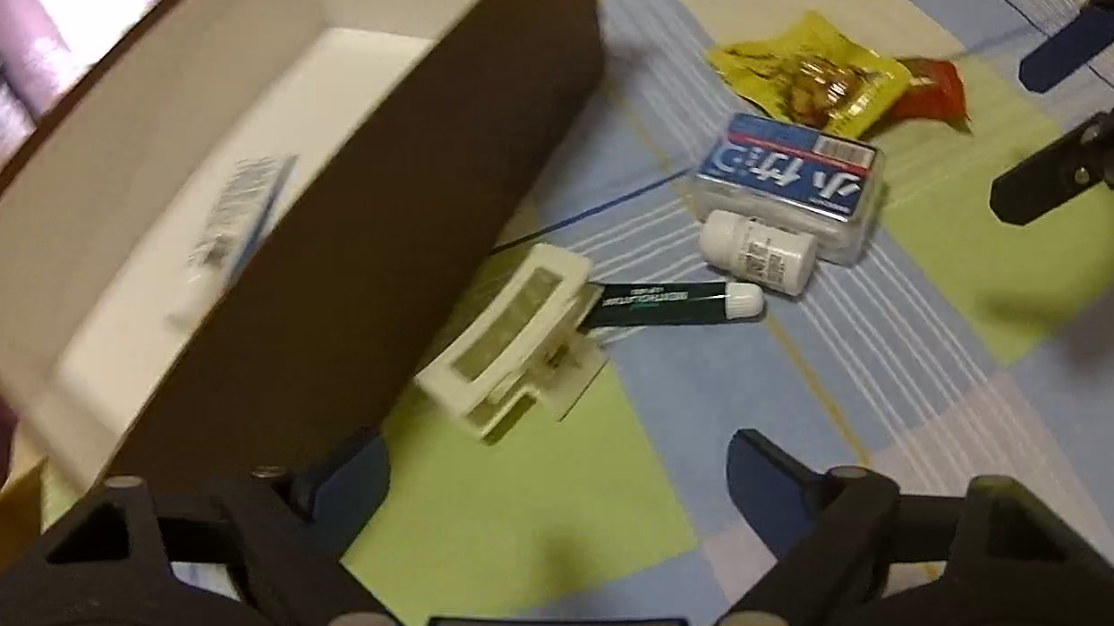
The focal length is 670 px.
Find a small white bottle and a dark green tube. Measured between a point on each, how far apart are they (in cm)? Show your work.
Small white bottle: at (758, 253), depth ≈ 26.3 cm
Dark green tube: at (668, 302), depth ≈ 27.4 cm
Offset in the image plane ≈ 4.1 cm
Depth offset = 27.4 - 26.3 = 1.1 cm
Total distance = √(offset in the image plane² + depth offset²) = √(4.1² + 1.1²) = 4.2 cm
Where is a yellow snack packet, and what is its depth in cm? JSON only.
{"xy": [812, 83], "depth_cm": 32.5}
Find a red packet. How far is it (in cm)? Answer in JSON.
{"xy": [932, 92], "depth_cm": 29.9}
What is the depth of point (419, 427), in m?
0.275
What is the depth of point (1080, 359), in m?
0.217
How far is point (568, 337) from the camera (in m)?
0.268
